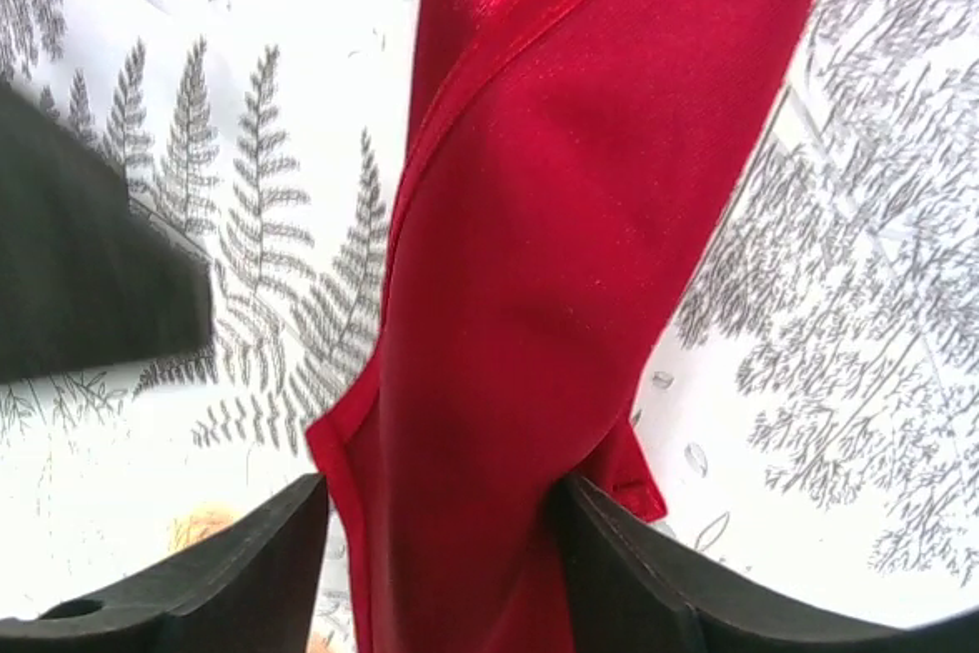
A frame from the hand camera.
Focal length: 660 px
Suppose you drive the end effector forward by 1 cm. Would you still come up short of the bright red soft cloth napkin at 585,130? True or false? True.
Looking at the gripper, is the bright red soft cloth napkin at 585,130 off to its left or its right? right
